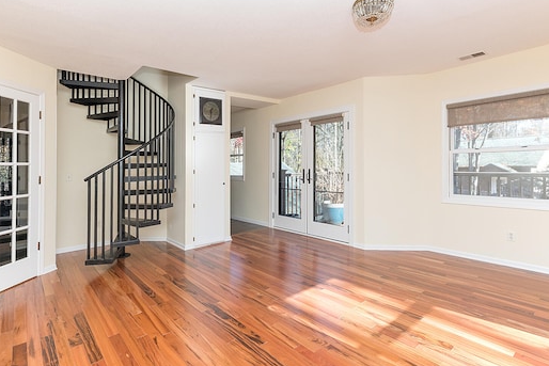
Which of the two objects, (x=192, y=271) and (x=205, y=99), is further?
(x=205, y=99)

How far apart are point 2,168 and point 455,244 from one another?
5509mm

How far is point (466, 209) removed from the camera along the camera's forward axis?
163 inches

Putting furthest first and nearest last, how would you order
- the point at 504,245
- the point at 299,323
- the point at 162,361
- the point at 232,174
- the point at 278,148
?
the point at 232,174
the point at 278,148
the point at 504,245
the point at 299,323
the point at 162,361

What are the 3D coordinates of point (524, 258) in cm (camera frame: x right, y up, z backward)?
(295, -89, -369)

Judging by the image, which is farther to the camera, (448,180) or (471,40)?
(448,180)

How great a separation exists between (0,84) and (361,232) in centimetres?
479

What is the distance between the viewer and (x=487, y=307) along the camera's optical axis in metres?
2.71

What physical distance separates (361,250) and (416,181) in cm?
129

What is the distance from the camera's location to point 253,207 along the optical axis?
657 centimetres

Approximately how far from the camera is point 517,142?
3.72 meters

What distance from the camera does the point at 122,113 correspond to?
3.91m

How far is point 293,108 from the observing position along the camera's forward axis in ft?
18.4

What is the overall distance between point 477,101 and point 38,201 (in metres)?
5.53

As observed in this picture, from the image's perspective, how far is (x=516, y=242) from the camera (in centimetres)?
374

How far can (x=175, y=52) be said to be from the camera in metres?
3.21

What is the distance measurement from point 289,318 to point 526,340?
1.67m

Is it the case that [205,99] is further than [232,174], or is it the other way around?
[232,174]

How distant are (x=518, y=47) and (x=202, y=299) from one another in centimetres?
434

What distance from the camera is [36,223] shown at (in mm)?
3305

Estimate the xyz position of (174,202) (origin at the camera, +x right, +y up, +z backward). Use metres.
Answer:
(-1.65, -0.31, -4.82)

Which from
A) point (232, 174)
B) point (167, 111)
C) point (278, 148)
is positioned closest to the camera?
point (167, 111)

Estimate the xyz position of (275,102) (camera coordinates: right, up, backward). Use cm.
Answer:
(0, 159, -582)
